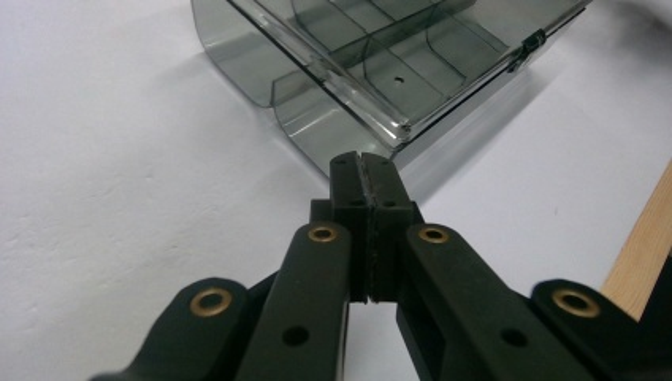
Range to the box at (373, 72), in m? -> 0.195 meters
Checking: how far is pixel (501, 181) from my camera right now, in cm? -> 18.1 centimeters
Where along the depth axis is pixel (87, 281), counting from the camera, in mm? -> 117 millimeters
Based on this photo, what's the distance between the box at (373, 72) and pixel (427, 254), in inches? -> 5.9 inches
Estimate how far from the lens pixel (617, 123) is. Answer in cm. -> 23.2 centimeters
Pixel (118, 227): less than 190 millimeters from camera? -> yes
